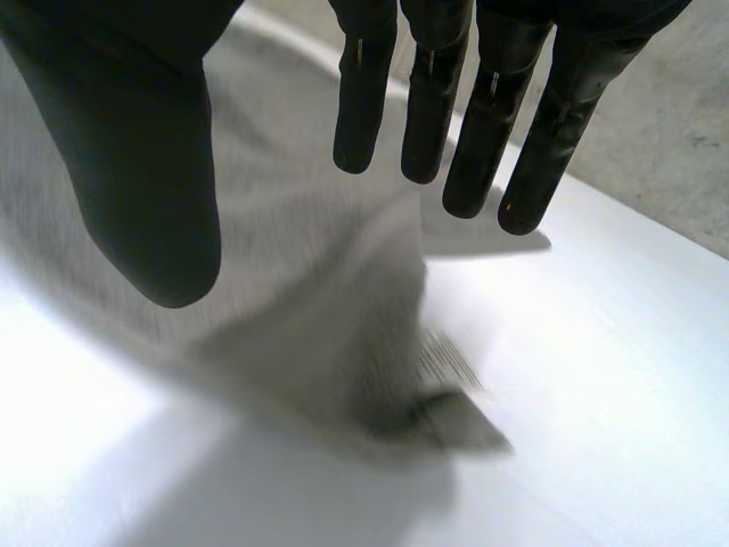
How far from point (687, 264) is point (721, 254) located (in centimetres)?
11.0

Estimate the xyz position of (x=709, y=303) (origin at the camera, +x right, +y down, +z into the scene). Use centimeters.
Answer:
(35.1, 3.4, 44.7)

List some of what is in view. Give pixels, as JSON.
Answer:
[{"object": "towel", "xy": [306, 309]}]

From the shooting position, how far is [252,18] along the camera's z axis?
27.72 inches

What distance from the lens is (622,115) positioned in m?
0.570

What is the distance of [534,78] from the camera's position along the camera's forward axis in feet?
1.964

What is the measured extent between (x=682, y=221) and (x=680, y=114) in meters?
0.136

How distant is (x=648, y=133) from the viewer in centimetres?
56.5

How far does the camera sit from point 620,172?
596 mm

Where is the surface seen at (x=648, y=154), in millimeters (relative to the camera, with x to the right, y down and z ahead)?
(371, -149, 573)

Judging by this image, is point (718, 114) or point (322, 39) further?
point (322, 39)

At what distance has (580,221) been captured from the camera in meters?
0.505

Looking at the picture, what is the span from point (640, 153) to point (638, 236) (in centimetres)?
12.5

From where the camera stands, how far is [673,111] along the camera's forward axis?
544 millimetres

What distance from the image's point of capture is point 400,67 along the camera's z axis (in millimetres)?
684

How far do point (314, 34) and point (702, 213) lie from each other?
61.9 centimetres
